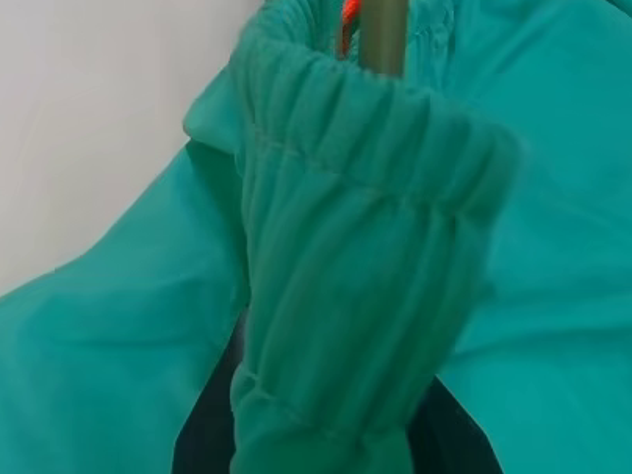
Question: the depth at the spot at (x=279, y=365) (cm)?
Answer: 6.0

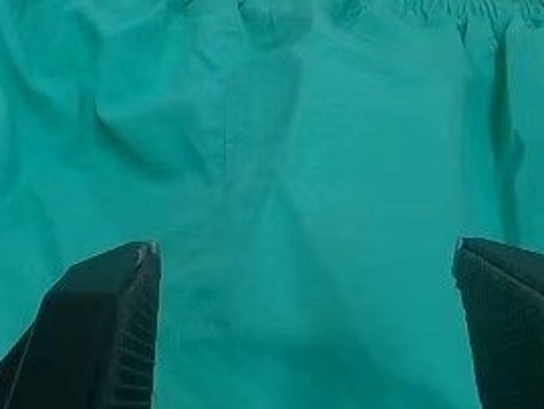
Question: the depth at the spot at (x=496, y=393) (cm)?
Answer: 9.3

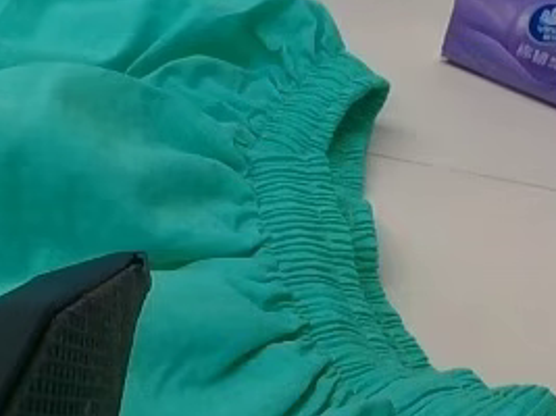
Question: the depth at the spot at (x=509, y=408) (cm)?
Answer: 17.5

